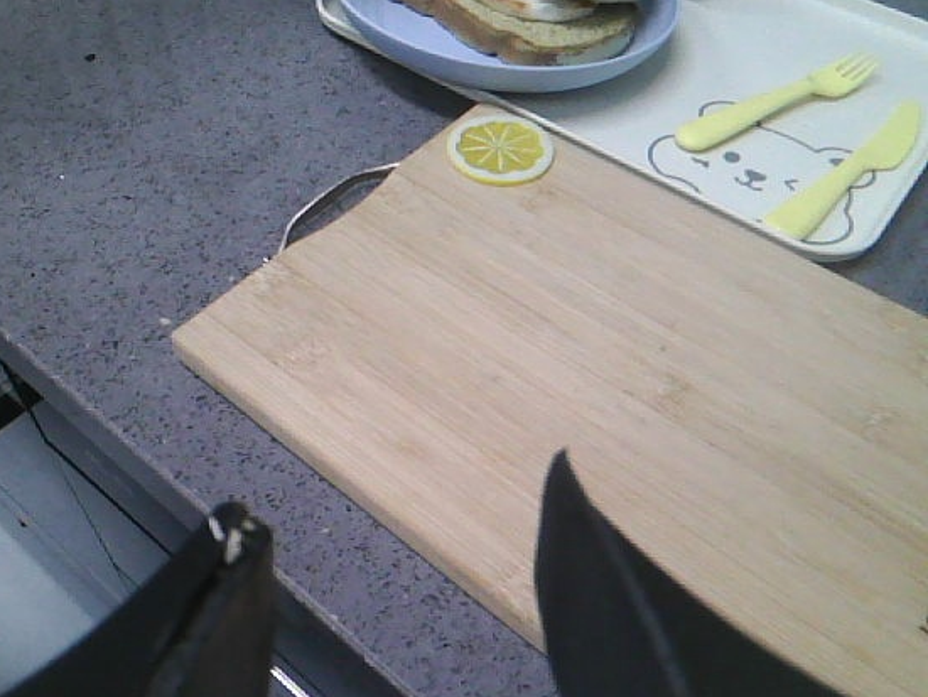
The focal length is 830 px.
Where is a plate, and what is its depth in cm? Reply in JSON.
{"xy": [385, 21], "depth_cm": 54.5}
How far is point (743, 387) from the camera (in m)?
0.359
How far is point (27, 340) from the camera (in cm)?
38.9
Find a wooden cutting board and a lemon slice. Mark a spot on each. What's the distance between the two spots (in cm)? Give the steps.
Wooden cutting board: pixel (464, 331), depth ~ 37.6 cm
Lemon slice: pixel (501, 151), depth ~ 45.2 cm
Gap across the image ~ 10.2 cm
Depth gap = 45.2 - 37.6 = 7.6 cm
Straight-line distance = sqrt(gap across the image**2 + depth gap**2) = sqrt(10.2**2 + 7.6**2) = 12.7 cm
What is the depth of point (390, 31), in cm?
53.8
